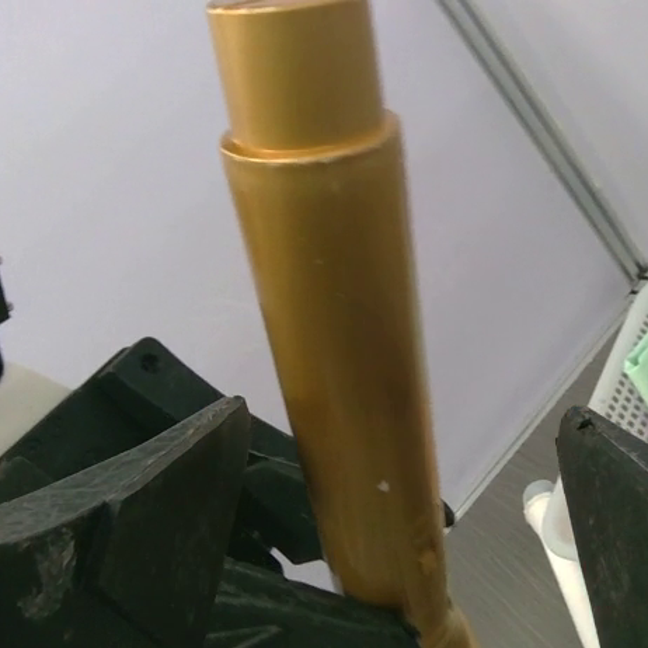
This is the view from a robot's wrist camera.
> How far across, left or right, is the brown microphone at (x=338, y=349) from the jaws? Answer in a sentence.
The side-to-side move that centers the gripper on the brown microphone at (x=338, y=349) is 11 millimetres left.
